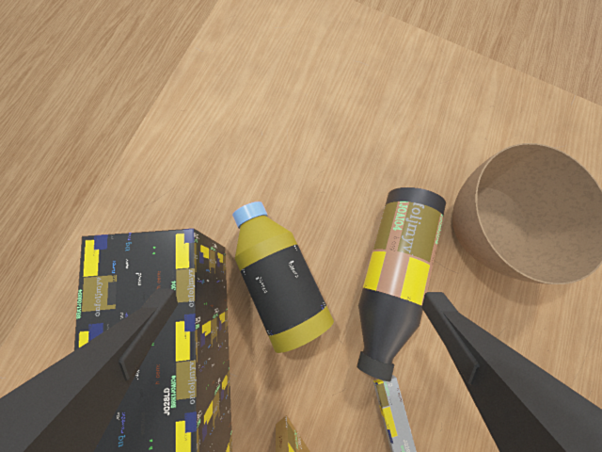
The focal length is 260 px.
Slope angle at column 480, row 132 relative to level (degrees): 0
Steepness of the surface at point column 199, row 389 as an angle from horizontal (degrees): 89
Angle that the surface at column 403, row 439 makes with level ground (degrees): 0
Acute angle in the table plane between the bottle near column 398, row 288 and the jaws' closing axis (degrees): 72
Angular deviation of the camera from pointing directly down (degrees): 12
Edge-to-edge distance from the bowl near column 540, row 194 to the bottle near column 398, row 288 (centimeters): 1.1
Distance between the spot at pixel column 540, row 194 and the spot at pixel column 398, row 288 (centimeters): 20.2
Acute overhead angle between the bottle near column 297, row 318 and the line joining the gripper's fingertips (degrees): 64
